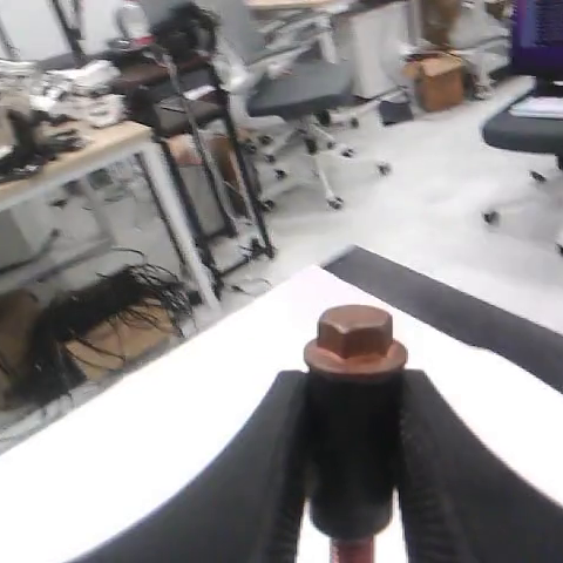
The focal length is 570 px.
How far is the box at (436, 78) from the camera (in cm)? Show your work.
Actual span ≈ 32.8 cm
Endpoints: (431, 56), (445, 109)
Span in the image = √((445 − 431)² + (109 − 56)²) = 55 px
Depth = focal length × actual span ÷ span in the image = 570 × 32.8 ÷ 55 = 339.9 cm
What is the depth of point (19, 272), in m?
2.738
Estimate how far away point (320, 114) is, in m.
2.701
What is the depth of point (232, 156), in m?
2.442
